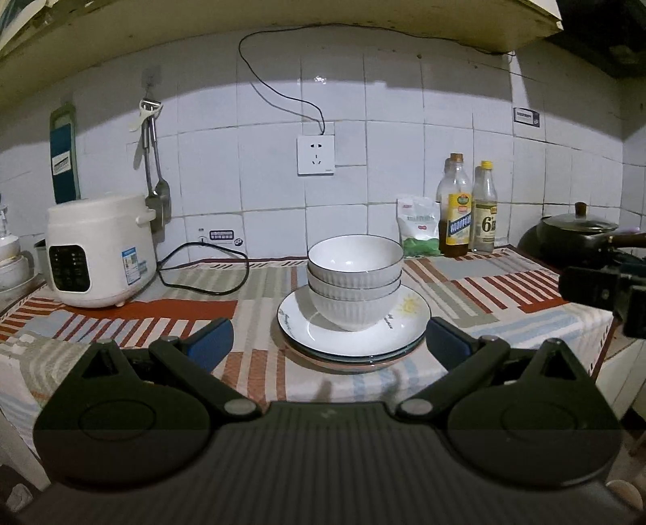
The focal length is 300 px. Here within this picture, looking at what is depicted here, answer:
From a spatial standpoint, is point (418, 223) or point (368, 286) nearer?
point (368, 286)

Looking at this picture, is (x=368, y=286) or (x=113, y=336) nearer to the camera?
(x=368, y=286)

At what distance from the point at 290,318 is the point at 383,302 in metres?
0.132

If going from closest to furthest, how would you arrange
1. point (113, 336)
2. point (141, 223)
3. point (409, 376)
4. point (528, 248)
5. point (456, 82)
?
point (409, 376), point (113, 336), point (141, 223), point (456, 82), point (528, 248)

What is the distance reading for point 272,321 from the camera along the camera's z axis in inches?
18.28

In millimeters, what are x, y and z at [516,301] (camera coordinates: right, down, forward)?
(352, 98, 468)

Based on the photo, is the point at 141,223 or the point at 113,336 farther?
the point at 141,223

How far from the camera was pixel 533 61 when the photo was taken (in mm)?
648

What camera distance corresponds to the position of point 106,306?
0.462 metres

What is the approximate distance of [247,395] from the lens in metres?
0.307

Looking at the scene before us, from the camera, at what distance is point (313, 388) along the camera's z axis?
322 mm

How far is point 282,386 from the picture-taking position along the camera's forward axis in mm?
321

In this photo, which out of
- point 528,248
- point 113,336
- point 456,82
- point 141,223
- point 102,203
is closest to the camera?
point 113,336

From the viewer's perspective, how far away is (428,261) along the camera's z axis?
69.8cm

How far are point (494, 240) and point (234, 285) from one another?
2.199ft

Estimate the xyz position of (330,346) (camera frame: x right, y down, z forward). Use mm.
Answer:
(7, 121, 360)

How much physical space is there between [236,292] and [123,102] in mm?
577

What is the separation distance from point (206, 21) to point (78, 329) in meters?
0.685

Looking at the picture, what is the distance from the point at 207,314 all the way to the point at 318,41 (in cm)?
64.9

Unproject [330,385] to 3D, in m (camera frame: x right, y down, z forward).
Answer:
(0.007, 0.159, 0.326)

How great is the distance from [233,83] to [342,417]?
73.3 centimetres

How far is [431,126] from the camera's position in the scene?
27.18 inches

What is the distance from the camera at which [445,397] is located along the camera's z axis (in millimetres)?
62
